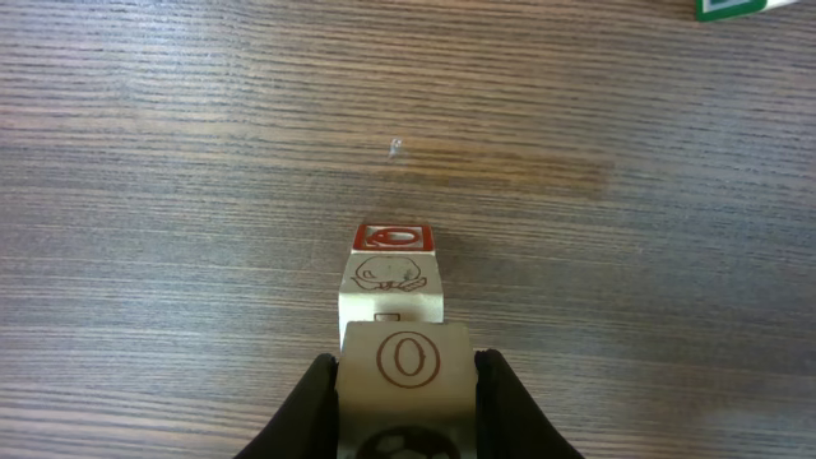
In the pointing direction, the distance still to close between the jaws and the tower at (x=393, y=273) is 3.9 centimetres.
